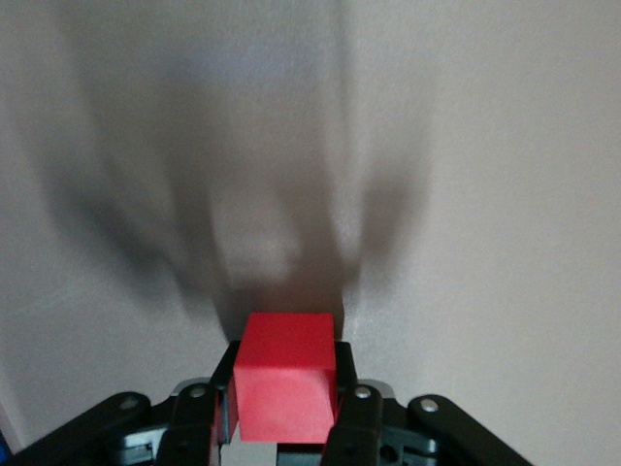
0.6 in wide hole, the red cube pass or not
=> No
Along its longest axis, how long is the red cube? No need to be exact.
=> Approximately 2 in.
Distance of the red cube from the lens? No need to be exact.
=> Around 5 in.
